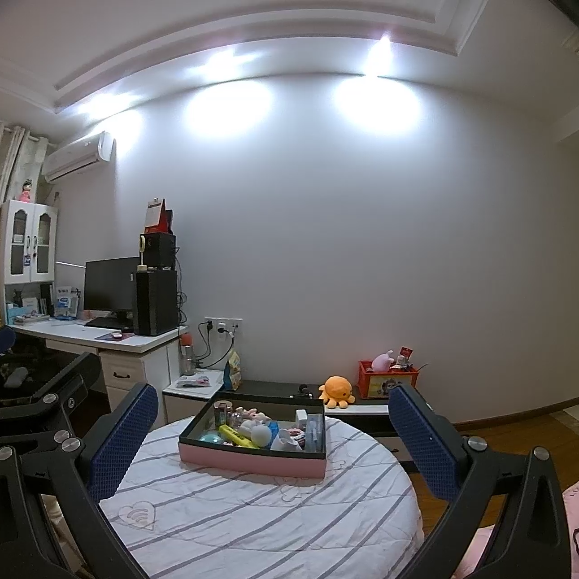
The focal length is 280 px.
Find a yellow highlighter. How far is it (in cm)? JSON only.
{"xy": [225, 430], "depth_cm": 52.8}
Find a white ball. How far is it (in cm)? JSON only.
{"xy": [260, 434], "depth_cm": 51.1}
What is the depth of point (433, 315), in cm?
151.6
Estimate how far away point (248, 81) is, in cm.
153.2
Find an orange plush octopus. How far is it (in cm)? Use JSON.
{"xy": [337, 389], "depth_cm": 135.1}
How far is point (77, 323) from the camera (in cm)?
170.3
